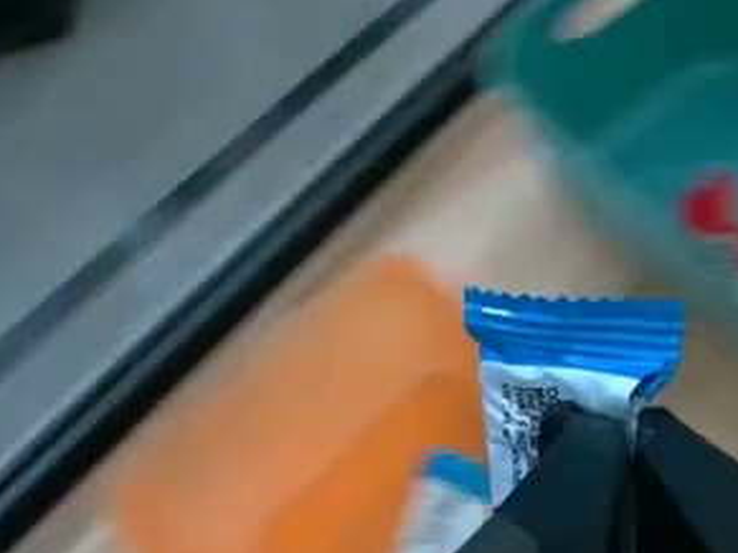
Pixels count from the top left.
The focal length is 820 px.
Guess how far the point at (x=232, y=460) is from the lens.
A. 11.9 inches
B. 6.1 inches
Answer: A
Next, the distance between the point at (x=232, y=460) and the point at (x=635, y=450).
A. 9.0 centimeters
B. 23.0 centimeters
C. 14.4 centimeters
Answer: B
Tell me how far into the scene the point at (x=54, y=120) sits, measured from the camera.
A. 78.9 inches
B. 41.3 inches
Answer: A
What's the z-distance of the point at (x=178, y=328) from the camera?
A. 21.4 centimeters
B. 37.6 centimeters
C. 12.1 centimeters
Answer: B
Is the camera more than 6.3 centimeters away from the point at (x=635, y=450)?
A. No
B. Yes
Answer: B
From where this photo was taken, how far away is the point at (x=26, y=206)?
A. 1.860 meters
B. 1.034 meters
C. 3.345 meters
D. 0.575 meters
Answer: A
